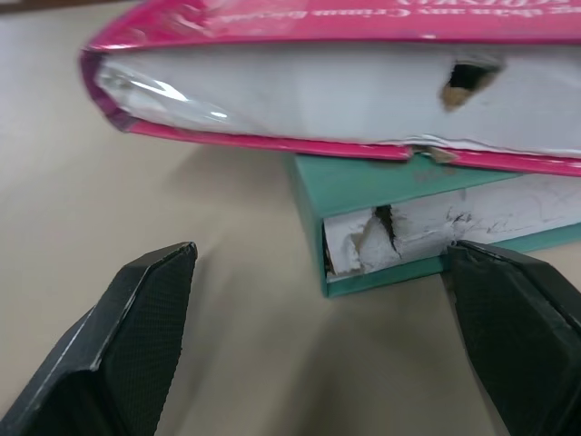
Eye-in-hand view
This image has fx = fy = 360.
(1) Is a teal book in the frame?
Solution: Yes.
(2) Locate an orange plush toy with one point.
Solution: No orange plush toy visible.
(3) Give the pixel coordinates of the pink book.
Solution: column 363, row 86
